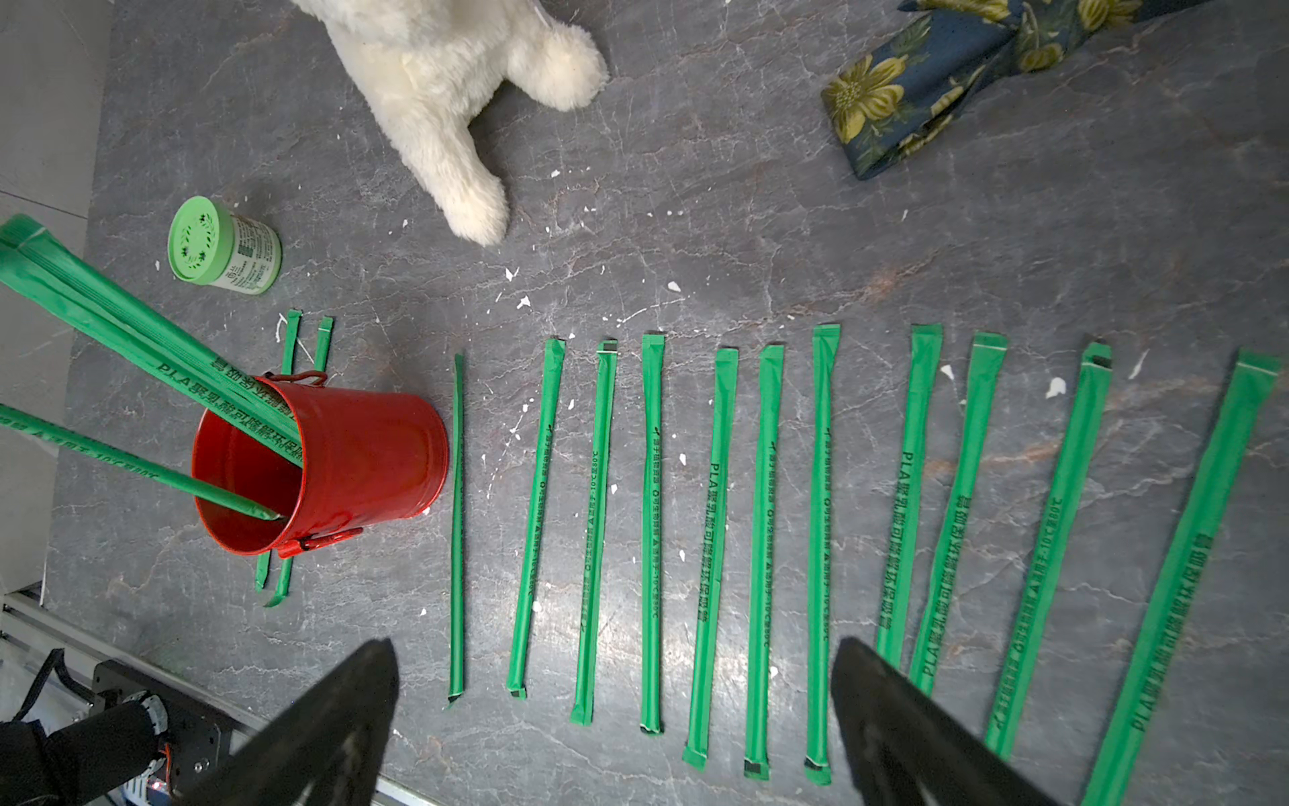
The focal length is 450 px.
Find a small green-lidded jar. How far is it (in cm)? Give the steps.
Location: (225, 250)
Endpoints: (212, 285), (236, 215)
Span in pixels = √((236 - 212)² + (285 - 215)²) = 74 px
True span ≈ 5.8 cm
Distance = focal length · true span / span in pixels = 450 · 5.8 / 74 = 35.3 cm
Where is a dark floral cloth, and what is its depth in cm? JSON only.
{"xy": [897, 96], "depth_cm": 23.9}
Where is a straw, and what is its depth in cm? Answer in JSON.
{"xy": [203, 491], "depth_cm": 24.4}
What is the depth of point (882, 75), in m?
0.241
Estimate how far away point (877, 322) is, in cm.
25.7
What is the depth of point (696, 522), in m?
0.283
